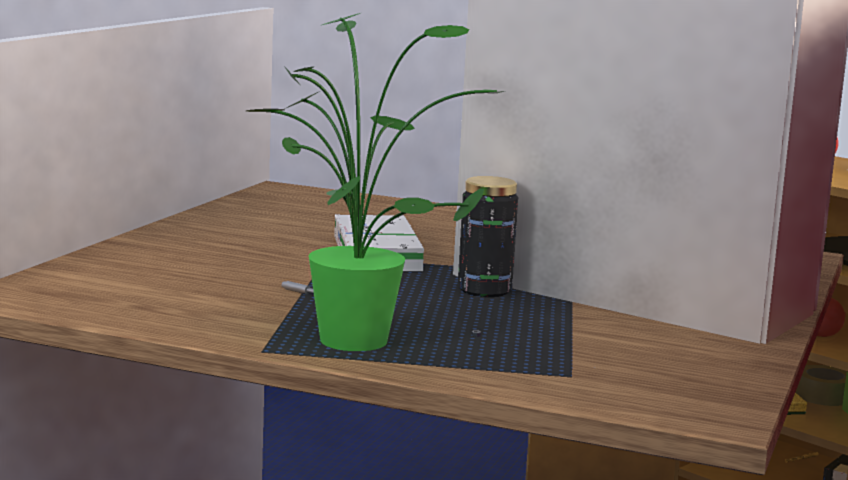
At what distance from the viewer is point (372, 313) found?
1.616 meters

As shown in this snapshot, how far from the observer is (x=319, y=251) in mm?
1662

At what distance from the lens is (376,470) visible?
3294 mm

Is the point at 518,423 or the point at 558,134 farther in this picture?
the point at 558,134

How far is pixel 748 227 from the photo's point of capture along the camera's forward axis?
171.8 centimetres

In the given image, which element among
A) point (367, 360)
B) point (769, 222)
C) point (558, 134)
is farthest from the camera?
point (558, 134)

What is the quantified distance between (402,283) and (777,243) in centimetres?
50.3

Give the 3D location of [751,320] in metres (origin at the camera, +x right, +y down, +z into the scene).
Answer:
(0.398, 0.098, 1.736)

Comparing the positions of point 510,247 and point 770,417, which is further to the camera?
point 510,247

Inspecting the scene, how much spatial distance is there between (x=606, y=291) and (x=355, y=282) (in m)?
0.399

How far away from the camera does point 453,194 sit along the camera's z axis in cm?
569.3

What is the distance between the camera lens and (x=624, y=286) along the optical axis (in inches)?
71.93

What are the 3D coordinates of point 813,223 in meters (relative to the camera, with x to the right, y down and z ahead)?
(0.493, -0.021, 1.807)

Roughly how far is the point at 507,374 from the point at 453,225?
2.353 feet

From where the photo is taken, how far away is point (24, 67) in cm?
183.9

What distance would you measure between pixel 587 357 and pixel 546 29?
444mm

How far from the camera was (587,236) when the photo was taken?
184.5cm
